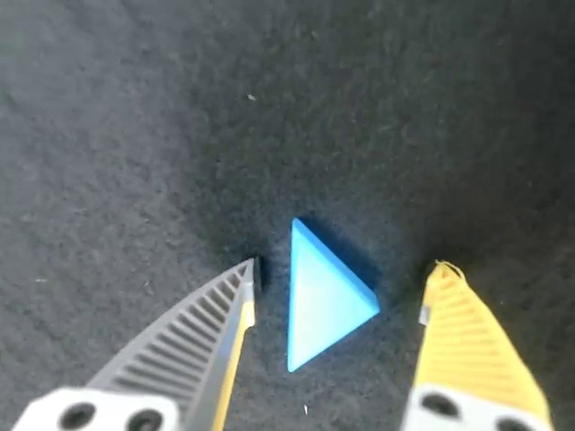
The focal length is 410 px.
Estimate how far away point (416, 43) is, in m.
0.086
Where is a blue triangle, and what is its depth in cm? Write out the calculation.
Position in the image: (319, 302)
Edge pixels: (289, 295), (377, 298)
Apparent size = √((377 − 289)² + (298 − 295)²) = 88 px
Physical size ≈ 2.5 cm
Depth = focal length × physical size / apparent size = 410 × 2.5 / 88 = 11.6 cm
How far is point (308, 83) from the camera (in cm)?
9.0
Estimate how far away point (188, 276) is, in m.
0.111
